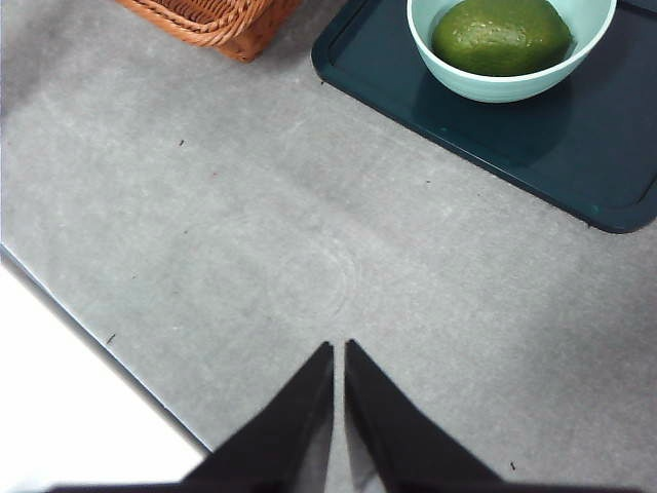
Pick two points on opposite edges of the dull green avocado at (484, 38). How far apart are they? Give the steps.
Real span: about 8.4 cm
Edge pixels: (432, 38), (572, 38)
Apparent span = 572 - 432 = 140 px
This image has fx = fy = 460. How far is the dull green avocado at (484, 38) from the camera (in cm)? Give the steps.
Depth = focal length * real span / apparent span = 460 * 8.4 / 140 = 27.6 cm
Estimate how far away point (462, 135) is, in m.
0.32
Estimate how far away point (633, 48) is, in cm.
31.5
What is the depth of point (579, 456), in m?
0.25
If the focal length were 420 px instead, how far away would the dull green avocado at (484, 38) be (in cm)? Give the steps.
Depth = focal length * real span / apparent span = 420 * 8.4 / 140 = 25.2 cm
